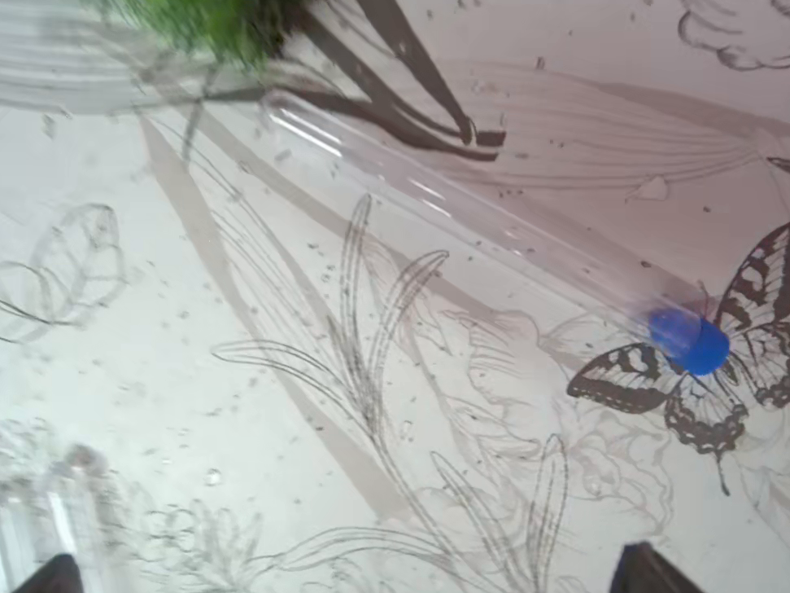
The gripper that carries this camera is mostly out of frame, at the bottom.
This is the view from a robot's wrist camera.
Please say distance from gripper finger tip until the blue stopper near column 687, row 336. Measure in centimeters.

13.3 centimeters

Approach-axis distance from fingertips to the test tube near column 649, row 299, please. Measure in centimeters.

9.8 centimeters

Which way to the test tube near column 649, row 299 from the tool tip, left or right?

right

